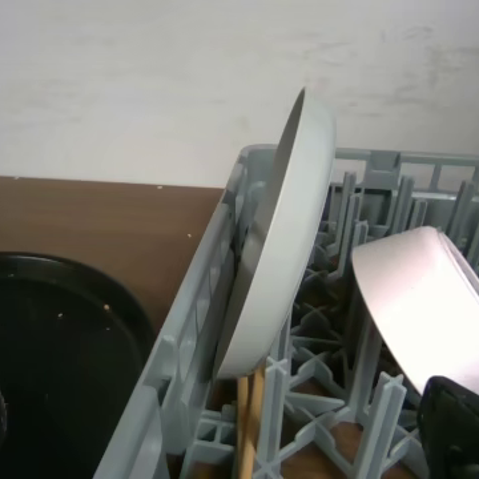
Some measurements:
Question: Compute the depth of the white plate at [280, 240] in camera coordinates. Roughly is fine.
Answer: About 19 centimeters from the camera.

